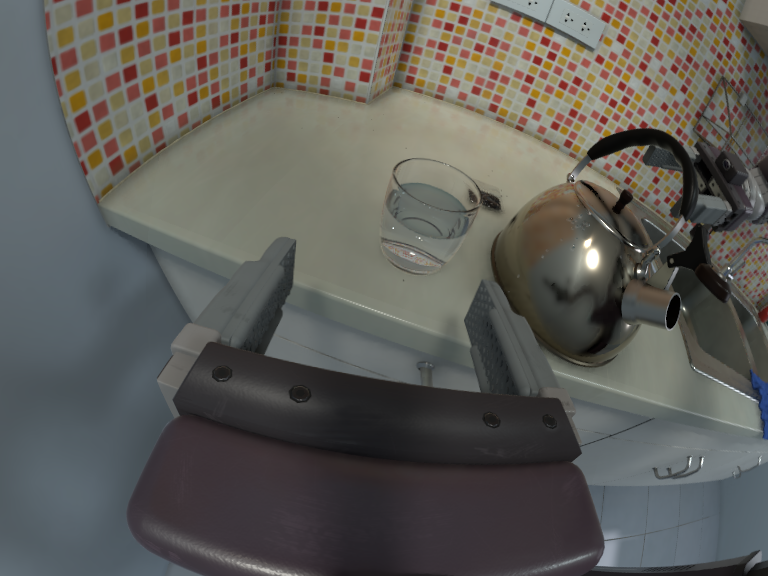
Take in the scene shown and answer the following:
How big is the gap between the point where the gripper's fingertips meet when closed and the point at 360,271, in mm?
98

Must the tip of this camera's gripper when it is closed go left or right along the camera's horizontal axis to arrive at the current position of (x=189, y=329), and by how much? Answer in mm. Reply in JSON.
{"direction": "left", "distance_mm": 57}

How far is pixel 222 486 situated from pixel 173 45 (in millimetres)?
457

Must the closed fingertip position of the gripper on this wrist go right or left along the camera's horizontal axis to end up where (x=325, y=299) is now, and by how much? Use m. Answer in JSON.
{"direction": "left", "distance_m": 0.047}

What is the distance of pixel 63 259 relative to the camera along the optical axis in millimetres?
207

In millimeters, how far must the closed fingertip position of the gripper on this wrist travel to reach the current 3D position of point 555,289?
149

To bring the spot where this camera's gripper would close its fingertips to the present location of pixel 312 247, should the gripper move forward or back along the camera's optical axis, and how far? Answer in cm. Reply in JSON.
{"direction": "forward", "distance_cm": 10.1}

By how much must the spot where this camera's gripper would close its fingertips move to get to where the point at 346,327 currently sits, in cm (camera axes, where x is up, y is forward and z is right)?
(-4.3, 15.3, -3.9)

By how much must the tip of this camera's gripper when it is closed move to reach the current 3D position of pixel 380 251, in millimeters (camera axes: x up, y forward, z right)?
(29, 113, -4)

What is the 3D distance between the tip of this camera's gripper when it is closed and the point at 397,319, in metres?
0.081

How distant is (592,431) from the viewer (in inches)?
14.58

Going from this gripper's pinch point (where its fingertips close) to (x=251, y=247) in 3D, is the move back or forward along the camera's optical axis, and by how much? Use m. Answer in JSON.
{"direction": "forward", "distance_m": 0.088}

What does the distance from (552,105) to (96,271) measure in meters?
0.882

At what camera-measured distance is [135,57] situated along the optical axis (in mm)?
187

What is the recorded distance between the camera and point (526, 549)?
0.035 metres

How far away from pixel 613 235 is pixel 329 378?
247 millimetres

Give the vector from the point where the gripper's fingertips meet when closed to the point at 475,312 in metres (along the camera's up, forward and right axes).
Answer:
(-0.015, -0.004, 0.046)

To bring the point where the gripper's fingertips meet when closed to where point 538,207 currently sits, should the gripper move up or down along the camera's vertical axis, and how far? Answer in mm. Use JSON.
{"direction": "up", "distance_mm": 70}

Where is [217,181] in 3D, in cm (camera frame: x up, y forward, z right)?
(11.8, 28.7, -18.5)

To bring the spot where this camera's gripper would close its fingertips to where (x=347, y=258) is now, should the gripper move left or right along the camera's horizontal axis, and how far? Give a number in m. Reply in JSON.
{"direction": "left", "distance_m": 0.032}
